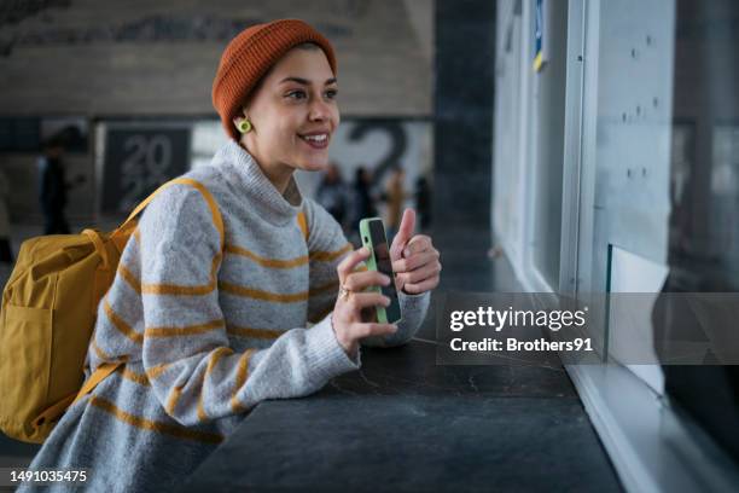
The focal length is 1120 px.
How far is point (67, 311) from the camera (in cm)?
173.0
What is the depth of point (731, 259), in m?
1.107
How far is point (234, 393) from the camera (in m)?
1.511
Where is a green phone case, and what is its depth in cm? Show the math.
Position in the image: (373, 264)
Edges: (366, 218), (385, 323)
Size in pixels = √((385 − 366)² + (323 − 218)²) = 107 px
Actual size ≈ 14.2 cm
Distance = focal length × actual size / size in pixels = 1120 × 14.2 / 107 = 148.6 cm
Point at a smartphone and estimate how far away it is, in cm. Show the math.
Position in the image: (380, 265)
Edges: (370, 218), (393, 323)
Size in pixels = √((393 − 370)² + (323 − 218)²) = 107 px
Actual size ≈ 14.6 cm
Distance = focal length × actual size / size in pixels = 1120 × 14.6 / 107 = 152.8 cm
